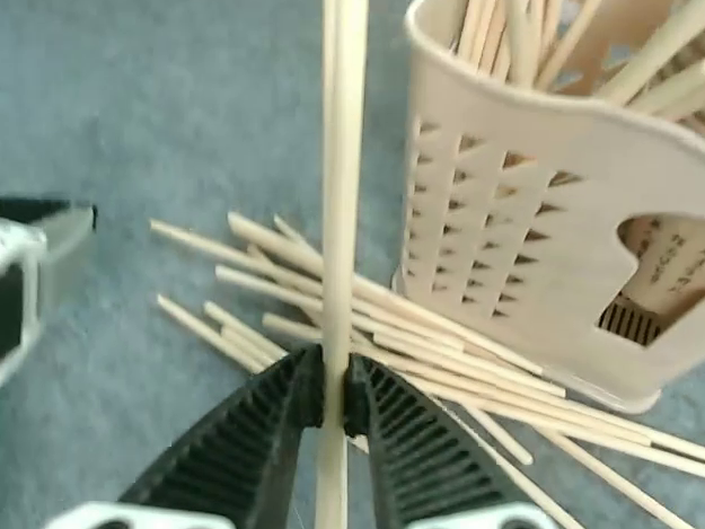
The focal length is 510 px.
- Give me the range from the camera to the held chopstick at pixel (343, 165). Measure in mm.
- 111 mm
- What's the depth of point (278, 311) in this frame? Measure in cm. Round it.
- 28 cm
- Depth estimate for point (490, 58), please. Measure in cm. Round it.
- 20 cm
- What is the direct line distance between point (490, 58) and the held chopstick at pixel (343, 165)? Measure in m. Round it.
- 0.12 m
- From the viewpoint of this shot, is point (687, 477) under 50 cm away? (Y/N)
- Y
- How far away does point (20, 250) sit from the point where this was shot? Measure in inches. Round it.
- 7 in
